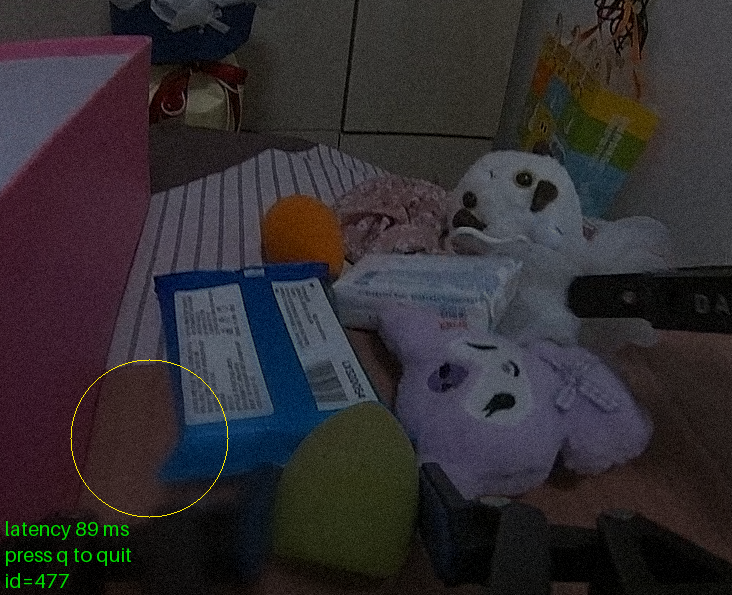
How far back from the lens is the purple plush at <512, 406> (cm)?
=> 18.6 cm
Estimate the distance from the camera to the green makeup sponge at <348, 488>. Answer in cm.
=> 12.8 cm
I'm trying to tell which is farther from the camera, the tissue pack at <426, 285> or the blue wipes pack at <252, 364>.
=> The tissue pack
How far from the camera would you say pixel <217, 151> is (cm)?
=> 43.9 cm
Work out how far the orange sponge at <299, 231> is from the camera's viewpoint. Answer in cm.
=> 28.5 cm
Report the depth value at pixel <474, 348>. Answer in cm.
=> 20.4 cm
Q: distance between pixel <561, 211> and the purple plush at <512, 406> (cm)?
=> 14.1 cm
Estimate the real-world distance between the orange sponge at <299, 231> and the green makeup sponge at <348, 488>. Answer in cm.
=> 17.7 cm
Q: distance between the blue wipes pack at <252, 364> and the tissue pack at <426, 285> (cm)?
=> 8.3 cm
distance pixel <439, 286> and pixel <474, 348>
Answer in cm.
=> 4.3 cm
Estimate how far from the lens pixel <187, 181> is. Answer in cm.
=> 38.1 cm
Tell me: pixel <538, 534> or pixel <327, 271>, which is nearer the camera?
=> Pixel <538, 534>
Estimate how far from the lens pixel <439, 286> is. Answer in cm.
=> 24.0 cm
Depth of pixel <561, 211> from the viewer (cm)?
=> 28.8 cm
